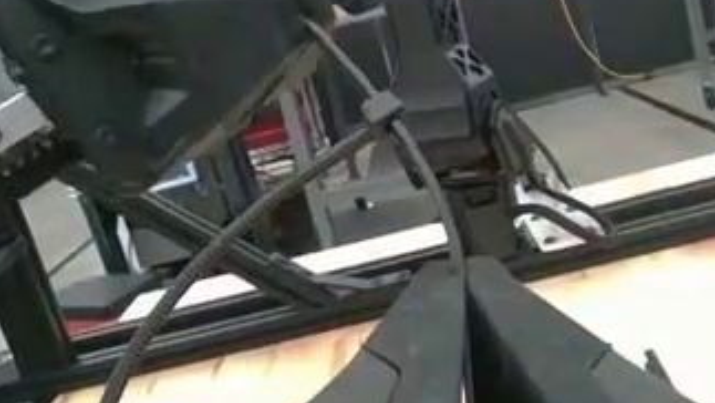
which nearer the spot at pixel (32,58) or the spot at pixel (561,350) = spot at pixel (561,350)
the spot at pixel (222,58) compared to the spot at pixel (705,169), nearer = spot at pixel (222,58)
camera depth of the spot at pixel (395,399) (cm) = 6.4
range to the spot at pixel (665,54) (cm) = 351.3
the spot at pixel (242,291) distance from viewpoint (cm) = 61.3
